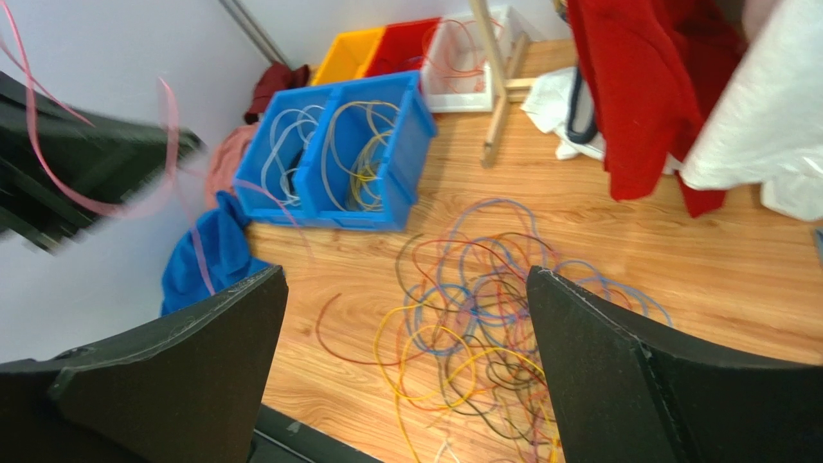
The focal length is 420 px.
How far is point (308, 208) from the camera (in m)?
0.658
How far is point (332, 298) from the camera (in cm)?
64.4
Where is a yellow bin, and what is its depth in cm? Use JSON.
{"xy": [350, 56], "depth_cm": 87.9}
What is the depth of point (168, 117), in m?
0.812
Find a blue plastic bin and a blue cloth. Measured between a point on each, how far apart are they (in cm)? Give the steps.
Blue plastic bin: at (393, 89), depth: about 67.0 cm
Blue cloth: at (233, 264), depth: about 72.6 cm
Difference across the image: about 40.4 cm
Depth difference = 72.6 - 67.0 = 5.6 cm
Straight-line distance = sqrt(difference across the image^2 + depth difference^2) = sqrt(40.4^2 + 5.6^2) = 40.8 cm
